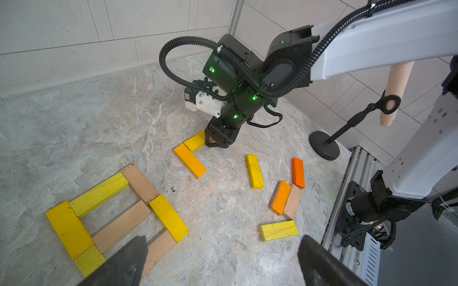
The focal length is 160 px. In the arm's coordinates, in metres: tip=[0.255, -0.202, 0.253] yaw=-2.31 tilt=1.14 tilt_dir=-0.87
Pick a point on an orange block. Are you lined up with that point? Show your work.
Orange block: pixel (282, 193)
Where the gripper would land if lowered vertically: (185, 266)
Gap right in the picture: about 0.222 m
Gap up in the picture: about 0.145 m
Picture right, in the arm's axes = (cos(yaw), sin(yaw)) = (cos(-2.31), sin(-2.31)) = (-0.674, -0.739)
Picture up, in the arm's axes = (-sin(yaw), cos(yaw)) = (0.739, -0.674)
Move = gap right * picture right + gap up * picture up = 0.222 * (-0.674, -0.739) + 0.145 * (0.739, -0.674) = (-0.042, -0.262) m
New position = tip + move = (0.255, -0.202) + (-0.042, -0.262) = (0.213, -0.464) m
Distance to move = sqrt((-0.042)^2 + (-0.262)^2) = 0.265 m
Lined up (within 0.02 m)? 0.265 >= 0.02, so no
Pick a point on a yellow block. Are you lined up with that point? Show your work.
Yellow block: pixel (85, 204)
Where the gripper would land if lowered vertically: (185, 266)
Gap right in the picture: about -0.185 m
Gap up in the picture: about 0.083 m
Picture right, in the arm's axes = (cos(yaw), sin(yaw)) = (cos(-2.31), sin(-2.31)) = (-0.674, -0.739)
Picture up, in the arm's axes = (-sin(yaw), cos(yaw)) = (0.739, -0.674)
Move = gap right * picture right + gap up * picture up = -0.185 * (-0.674, -0.739) + 0.083 * (0.739, -0.674) = (0.186, 0.081) m
New position = tip + move = (0.255, -0.202) + (0.186, 0.081) = (0.441, -0.121) m
Distance to move = sqrt(0.186^2 + 0.081^2) = 0.203 m
Lined up (within 0.02 m)? 0.203 >= 0.02, so no
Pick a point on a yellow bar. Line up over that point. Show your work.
Yellow bar: pixel (72, 232)
Where the gripper would land if lowered vertically: (185, 266)
Gap right in the picture: about -0.184 m
Gap up in the picture: about 0.040 m
Picture right, in the arm's axes = (cos(yaw), sin(yaw)) = (cos(-2.31), sin(-2.31)) = (-0.674, -0.739)
Picture up, in the arm's axes = (-sin(yaw), cos(yaw)) = (0.739, -0.674)
Move = gap right * picture right + gap up * picture up = -0.184 * (-0.674, -0.739) + 0.040 * (0.739, -0.674) = (0.154, 0.109) m
New position = tip + move = (0.255, -0.202) + (0.154, 0.109) = (0.409, -0.093) m
Distance to move = sqrt(0.154^2 + 0.109^2) = 0.189 m
Lined up before moving (within 0.02 m)? 0.189 >= 0.02, so no
